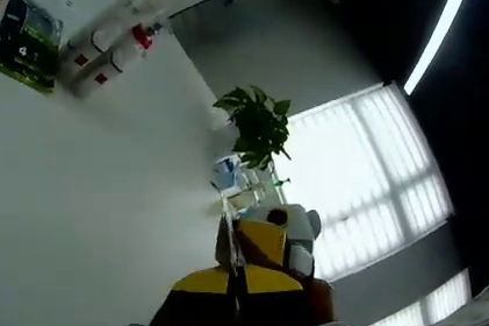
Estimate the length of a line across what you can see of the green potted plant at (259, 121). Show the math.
True span ~ 32.8 cm
Opposite edges: (245, 89), (273, 153)
Span in pixels = sqrt((273 - 245)**2 + (153 - 89)**2) = 70 px
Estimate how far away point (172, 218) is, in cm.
46.5
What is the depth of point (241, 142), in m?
1.004
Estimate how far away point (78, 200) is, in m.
0.248
